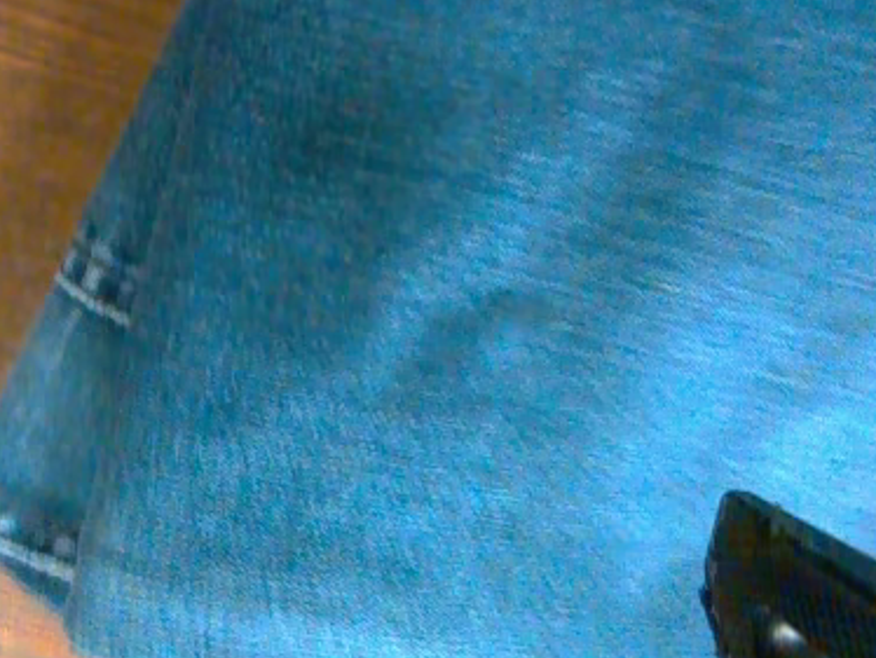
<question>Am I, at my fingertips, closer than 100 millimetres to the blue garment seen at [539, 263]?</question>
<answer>Yes</answer>
